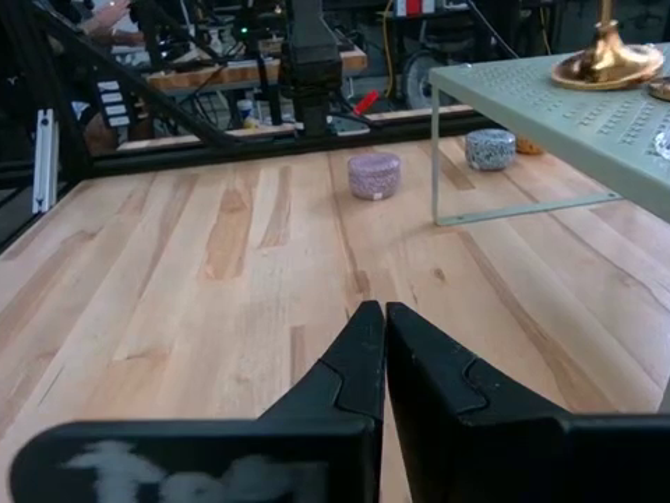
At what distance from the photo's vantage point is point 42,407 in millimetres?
299

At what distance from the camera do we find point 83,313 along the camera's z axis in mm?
386

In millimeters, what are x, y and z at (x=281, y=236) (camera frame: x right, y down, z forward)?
(-55, -15, 469)

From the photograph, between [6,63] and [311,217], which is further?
[6,63]

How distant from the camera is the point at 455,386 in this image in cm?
6.7

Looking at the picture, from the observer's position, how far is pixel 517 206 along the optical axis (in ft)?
1.56

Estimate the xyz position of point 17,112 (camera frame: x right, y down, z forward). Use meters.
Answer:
(-0.474, -0.208, 0.684)

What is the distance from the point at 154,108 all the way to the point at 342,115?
27.6 cm

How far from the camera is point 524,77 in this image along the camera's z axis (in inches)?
12.90

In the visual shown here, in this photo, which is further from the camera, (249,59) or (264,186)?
(249,59)

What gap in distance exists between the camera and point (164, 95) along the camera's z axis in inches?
25.60

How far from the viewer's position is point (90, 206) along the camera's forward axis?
1.943 ft

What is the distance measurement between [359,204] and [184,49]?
1.73 m

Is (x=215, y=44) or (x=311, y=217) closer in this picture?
(x=311, y=217)

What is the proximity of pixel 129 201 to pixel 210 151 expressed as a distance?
5.92 inches

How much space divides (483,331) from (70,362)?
29.8 centimetres

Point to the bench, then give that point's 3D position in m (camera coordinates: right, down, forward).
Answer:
(212, 266), at (-0.115, 0.014, 0.433)

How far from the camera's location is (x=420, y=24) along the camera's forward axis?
3502 mm
